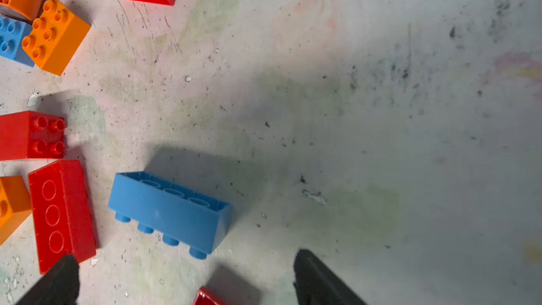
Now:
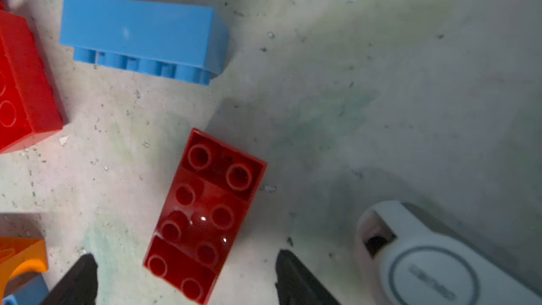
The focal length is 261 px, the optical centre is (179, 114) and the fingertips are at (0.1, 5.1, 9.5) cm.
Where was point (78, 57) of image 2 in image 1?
[117, 217]
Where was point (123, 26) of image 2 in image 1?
[155, 208]
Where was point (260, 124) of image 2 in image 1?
[254, 285]
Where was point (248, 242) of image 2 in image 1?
out of view
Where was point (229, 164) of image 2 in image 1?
out of view
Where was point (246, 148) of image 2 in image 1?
out of view
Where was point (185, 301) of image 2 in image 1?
out of view
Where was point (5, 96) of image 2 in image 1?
[57, 227]
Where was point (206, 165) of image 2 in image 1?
out of view
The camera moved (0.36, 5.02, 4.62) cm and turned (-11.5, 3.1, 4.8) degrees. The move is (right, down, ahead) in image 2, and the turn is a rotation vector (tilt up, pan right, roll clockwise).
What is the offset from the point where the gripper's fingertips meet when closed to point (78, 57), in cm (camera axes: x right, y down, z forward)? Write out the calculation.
In image 1: (117, 217)
Lens distortion: small, but non-square pixels can throw off triangulation
Depth: about 11.1 cm
Right of the camera: about -4.3 cm
Down from the camera: about -2.2 cm
From the fingertips = (right, down, depth) - fingertips = (-4.3, -2.2, 11.1) - (0.1, 5.1, 9.5) = (-4.4, -7.3, 1.6) cm
Is that point where the fingertips would close? no
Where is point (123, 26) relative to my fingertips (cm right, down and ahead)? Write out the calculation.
In image 1: (155, 208)
Lens distortion: small, but non-square pixels can throw off triangulation
Depth: about 9.9 cm
Right of the camera: about -2.1 cm
Down from the camera: about -3.1 cm
From the fingertips = (right, down, depth) - fingertips = (-2.1, -3.1, 9.9) - (0.1, 5.1, 9.5) = (-2.2, -8.2, 0.4) cm
Is that point where the fingertips would close? no
